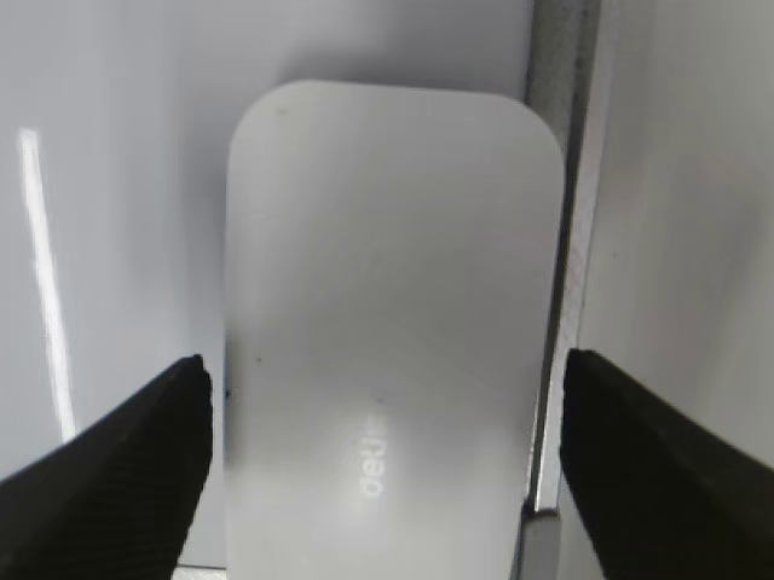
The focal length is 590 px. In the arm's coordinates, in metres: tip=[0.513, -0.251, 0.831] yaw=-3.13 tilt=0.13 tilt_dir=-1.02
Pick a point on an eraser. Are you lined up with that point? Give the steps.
Eraser: at (387, 278)
Spot straight below the gripper: (384, 392)
Error right in the picture ~ 0.000 m
Error up in the picture ~ 0.024 m
Picture right, in the arm's axes = (cos(yaw), sin(yaw)) = (cos(-3.13), sin(-3.13)) = (-1.000, -0.012)
Picture up, in the arm's axes = (-sin(yaw), cos(yaw)) = (0.012, -1.000)
Move = error right * picture right + error up * picture up = 0.000 * (-1.000, -0.012) + 0.024 * (0.012, -1.000) = (0.000, -0.024) m
Target = tip + move = (0.513, -0.251) + (0.000, -0.024) = (0.513, -0.275) m
Length of the move = sqrt(0.000**2 + (-0.024)**2) = 0.024 m
Lined up (within 0.02 m)? 0.024 >= 0.02, so no
